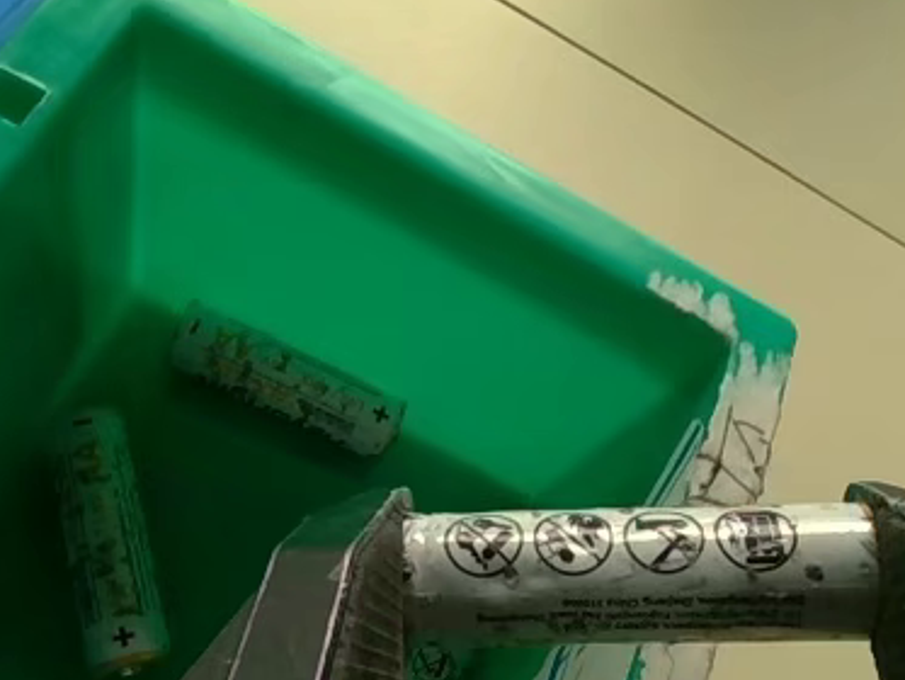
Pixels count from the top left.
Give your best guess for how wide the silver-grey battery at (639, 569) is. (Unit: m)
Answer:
0.013 m.
